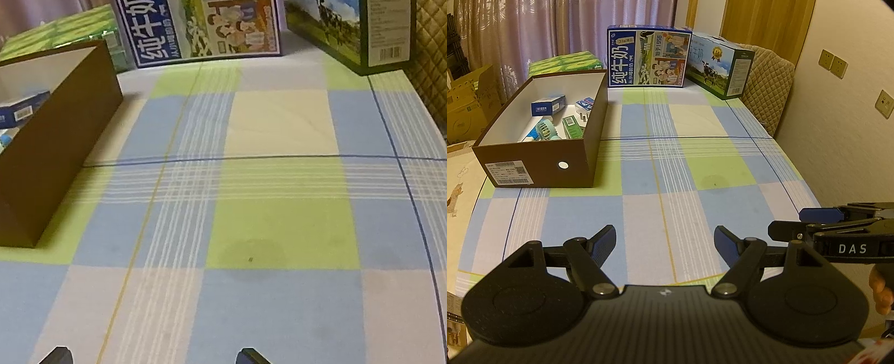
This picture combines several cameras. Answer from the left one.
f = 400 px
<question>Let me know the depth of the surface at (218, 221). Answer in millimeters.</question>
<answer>~430 millimeters</answer>
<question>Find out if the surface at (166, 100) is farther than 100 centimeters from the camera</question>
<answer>no</answer>
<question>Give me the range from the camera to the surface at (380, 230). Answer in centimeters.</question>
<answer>~39.5 centimeters</answer>
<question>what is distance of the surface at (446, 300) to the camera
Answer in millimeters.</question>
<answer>~320 millimeters</answer>
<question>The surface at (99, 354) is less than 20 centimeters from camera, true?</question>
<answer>no</answer>
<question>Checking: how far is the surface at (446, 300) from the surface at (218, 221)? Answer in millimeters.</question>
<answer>~247 millimeters</answer>
